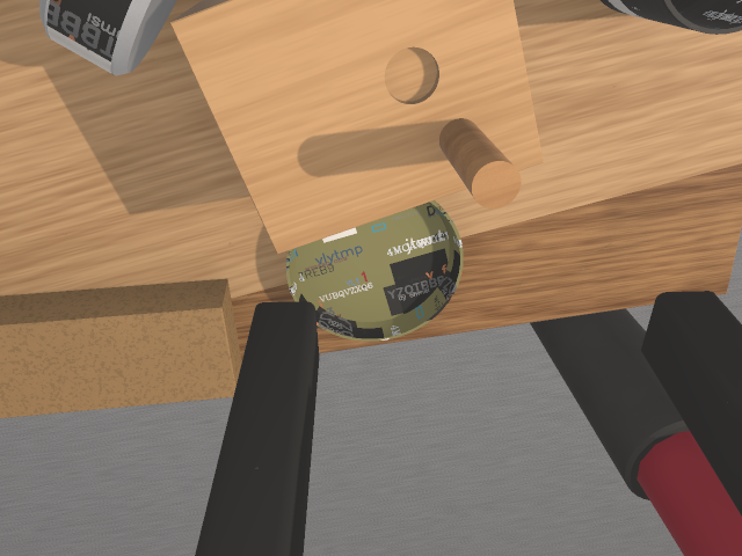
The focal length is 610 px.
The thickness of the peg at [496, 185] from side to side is 0.018 m.
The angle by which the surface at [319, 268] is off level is 0 degrees.
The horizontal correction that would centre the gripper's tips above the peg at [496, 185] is 0.038 m.
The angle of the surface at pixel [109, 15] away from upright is 72 degrees.
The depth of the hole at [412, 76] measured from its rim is 0.005 m.
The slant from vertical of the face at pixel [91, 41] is 50 degrees.
